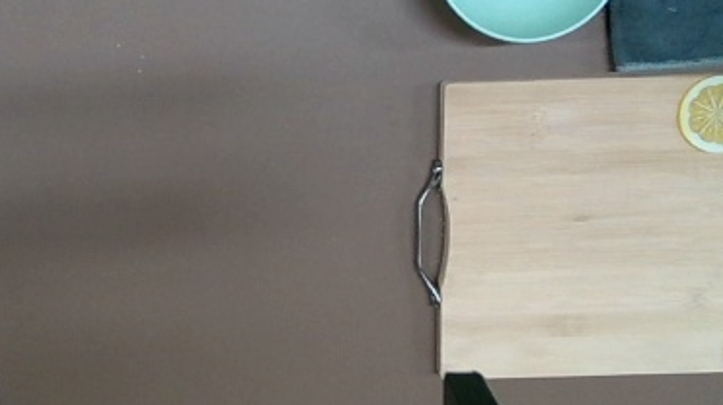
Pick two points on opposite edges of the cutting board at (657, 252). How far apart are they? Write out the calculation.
Actual size ≈ 23.7 cm
Edges: (653, 77), (660, 373)
Size in the image = √((660 - 653)² + (373 - 77)²) = 296 px
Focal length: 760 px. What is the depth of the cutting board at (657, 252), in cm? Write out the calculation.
Depth = focal length · actual size / size in the image = 760 · 23.7 / 296 = 60.9 cm
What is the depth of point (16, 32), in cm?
56.0
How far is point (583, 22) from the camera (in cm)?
50.9
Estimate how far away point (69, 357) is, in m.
0.60
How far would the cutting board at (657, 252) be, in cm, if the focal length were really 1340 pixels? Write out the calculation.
Depth = focal length · actual size / size in the image = 1340 · 23.7 / 296 = 107.3 cm
